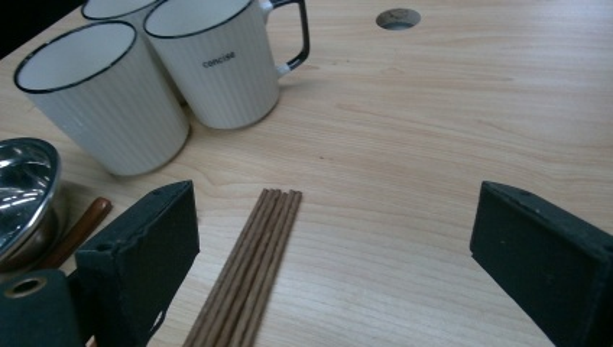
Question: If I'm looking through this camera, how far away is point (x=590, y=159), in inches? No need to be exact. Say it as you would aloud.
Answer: Eight inches.

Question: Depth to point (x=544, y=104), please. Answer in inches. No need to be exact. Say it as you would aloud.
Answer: Ten inches.

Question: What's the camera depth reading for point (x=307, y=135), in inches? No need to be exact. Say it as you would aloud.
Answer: Eleven inches.

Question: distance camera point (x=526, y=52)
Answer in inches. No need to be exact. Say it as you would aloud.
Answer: Eleven inches.

